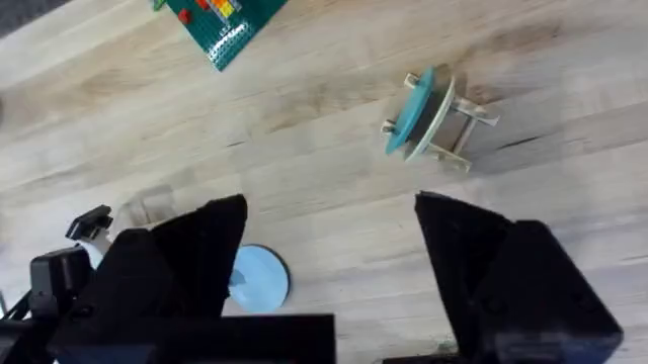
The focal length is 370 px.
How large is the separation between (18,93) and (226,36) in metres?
0.46

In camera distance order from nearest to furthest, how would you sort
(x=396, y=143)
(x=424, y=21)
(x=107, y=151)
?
(x=396, y=143) < (x=424, y=21) < (x=107, y=151)

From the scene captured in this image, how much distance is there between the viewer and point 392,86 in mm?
502

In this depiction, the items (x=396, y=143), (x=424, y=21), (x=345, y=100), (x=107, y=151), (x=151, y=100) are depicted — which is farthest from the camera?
(x=107, y=151)

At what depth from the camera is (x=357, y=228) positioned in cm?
54.7

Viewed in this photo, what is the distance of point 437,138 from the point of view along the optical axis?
493mm

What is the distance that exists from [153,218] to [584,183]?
2.167ft

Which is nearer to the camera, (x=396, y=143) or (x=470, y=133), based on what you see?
(x=396, y=143)

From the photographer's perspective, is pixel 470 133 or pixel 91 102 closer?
pixel 470 133

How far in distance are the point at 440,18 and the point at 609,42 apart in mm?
191

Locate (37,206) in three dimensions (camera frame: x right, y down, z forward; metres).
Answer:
(-0.579, 0.060, 0.737)

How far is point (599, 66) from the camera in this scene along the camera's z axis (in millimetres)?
431

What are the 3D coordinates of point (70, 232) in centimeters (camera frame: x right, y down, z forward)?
(-34.7, 7.5, 49.8)

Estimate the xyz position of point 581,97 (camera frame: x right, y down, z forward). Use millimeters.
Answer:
(302, -95, 440)

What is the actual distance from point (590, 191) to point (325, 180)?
340 millimetres

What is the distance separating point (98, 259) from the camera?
1.650ft

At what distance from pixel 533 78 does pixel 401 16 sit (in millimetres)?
182

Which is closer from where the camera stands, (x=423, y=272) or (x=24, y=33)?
(x=423, y=272)

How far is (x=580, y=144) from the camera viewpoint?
44.8cm

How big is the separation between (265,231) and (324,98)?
23.0 centimetres

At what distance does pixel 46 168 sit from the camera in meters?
0.71

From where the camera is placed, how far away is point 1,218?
2.539ft

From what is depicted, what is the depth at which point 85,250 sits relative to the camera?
52.0 cm
